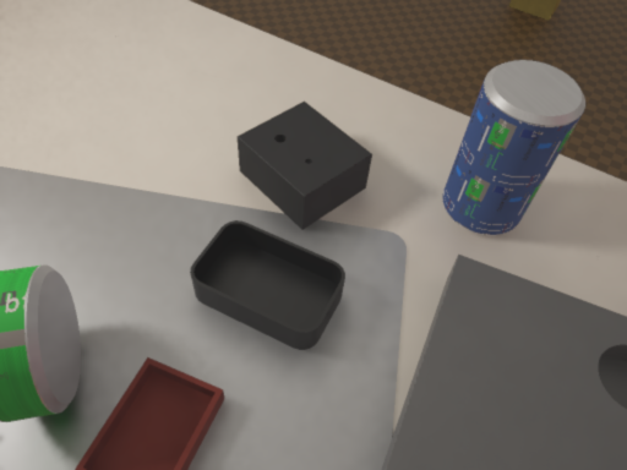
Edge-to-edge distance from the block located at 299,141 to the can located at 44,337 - 164 millimetres
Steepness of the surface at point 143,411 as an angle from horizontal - 0°
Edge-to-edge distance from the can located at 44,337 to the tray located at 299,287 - 75 millimetres
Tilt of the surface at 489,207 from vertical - 0°
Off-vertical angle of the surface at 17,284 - 73°
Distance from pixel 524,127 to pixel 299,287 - 184 millimetres
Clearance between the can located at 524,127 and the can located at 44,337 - 284 millimetres
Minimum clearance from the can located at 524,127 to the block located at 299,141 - 64 millimetres
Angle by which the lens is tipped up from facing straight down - 37°
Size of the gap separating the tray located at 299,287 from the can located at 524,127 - 113 millimetres
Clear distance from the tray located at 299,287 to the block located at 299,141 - 31 millimetres
